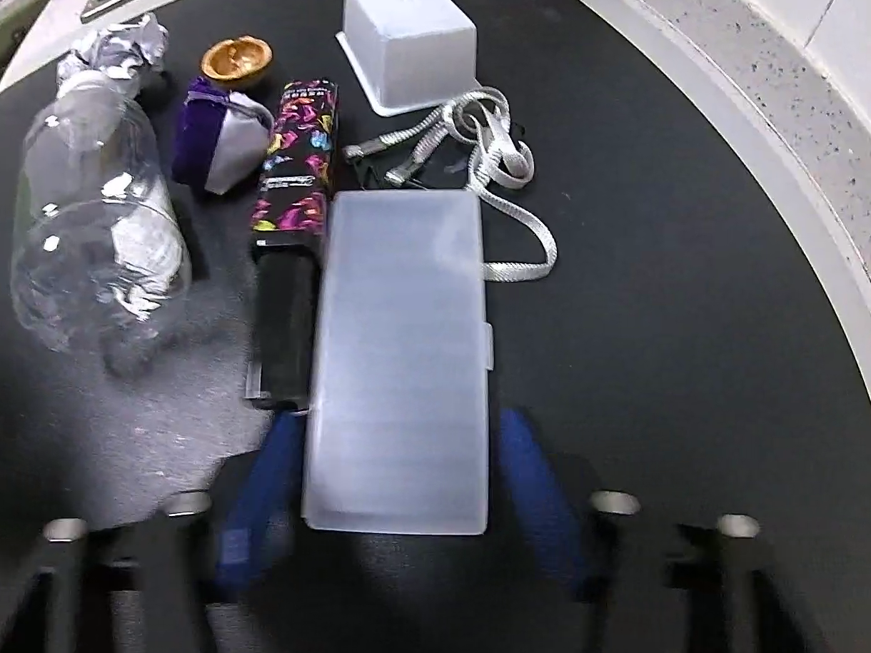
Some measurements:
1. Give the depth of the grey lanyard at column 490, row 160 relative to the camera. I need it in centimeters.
15.0 cm or so.
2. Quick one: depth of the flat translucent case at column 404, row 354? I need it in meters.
About 0.120 m.
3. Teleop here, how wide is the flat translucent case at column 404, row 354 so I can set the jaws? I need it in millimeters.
50 mm
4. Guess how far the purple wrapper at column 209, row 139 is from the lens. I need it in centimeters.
Around 13.8 cm.
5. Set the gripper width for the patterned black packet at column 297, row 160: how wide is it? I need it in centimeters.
The patterned black packet at column 297, row 160: about 2.2 cm.
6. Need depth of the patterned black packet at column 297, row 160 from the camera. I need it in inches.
Depth: 5.4 in.
